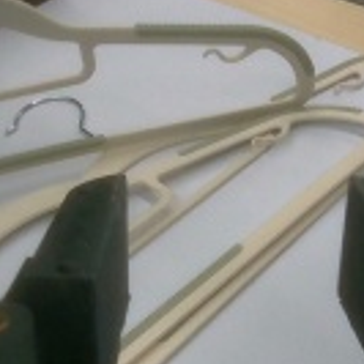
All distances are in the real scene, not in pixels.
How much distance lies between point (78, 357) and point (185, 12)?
0.449 m

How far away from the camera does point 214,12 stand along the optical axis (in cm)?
48.9

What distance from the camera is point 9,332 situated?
6.6 cm

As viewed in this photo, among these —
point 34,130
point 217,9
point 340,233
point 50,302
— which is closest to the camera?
point 50,302

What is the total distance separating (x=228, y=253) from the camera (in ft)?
1.018

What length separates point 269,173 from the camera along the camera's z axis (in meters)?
0.351

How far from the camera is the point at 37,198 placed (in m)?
0.343

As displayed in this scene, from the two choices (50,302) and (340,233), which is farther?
(340,233)

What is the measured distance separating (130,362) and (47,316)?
0.681 ft

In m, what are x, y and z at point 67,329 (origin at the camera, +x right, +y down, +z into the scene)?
(-0.014, 0.018, 0.073)

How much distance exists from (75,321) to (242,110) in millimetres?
323

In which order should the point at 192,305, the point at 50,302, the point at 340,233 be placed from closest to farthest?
the point at 50,302 → the point at 192,305 → the point at 340,233

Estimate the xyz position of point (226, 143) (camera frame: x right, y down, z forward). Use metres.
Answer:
(0.027, -0.024, 0.369)

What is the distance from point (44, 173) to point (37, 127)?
47 millimetres

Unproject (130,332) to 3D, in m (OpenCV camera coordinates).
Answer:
(-0.025, 0.071, 0.282)

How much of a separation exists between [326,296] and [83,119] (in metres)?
0.201

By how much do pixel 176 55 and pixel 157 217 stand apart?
16.2 cm

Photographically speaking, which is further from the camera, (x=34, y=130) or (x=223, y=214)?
(x=34, y=130)

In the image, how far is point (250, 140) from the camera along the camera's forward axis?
1.218 feet

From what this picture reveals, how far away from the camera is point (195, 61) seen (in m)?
0.440

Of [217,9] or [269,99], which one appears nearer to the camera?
[269,99]

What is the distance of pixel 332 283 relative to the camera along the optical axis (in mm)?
294

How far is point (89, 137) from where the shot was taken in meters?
0.377
